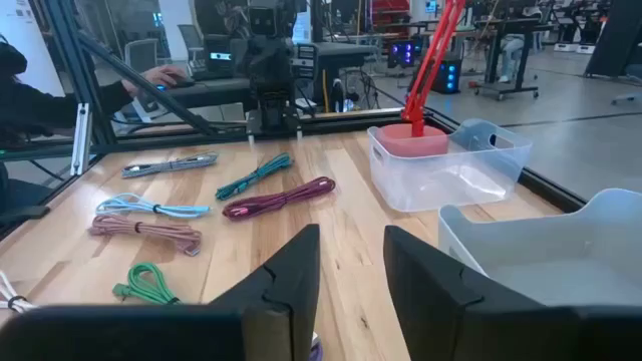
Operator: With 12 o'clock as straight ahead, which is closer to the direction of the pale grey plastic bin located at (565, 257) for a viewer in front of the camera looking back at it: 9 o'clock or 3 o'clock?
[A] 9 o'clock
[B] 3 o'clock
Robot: A
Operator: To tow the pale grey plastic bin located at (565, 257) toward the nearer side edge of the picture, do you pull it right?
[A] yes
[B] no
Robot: A
